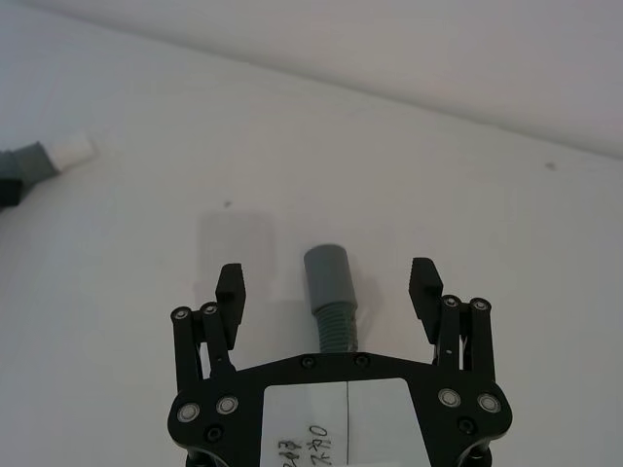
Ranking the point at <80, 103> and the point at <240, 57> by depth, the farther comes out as the point at <240, 57>.
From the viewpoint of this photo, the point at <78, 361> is 21.7 centimeters away.
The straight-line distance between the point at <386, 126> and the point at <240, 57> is 16.2 centimeters.
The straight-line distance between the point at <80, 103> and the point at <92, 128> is 3.5 centimeters.
